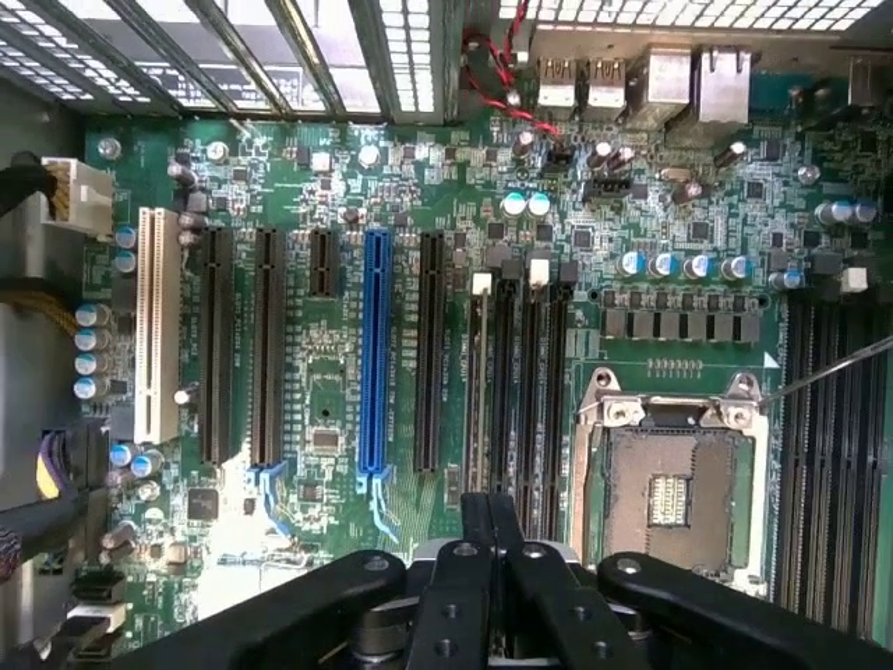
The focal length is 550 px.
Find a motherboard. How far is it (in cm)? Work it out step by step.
Position in the image: (360, 324)
Endpoints: (78, 385), (786, 345)
Apparent span = √((786 − 78)² + (385 − 345)²) = 709 px
True span ≈ 27.2 cm
Distance from the camera = focal length × true span / apparent span = 550 × 27.2 / 709 = 21.1 cm
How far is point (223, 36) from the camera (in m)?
0.151
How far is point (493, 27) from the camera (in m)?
0.174
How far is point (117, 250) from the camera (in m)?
0.208
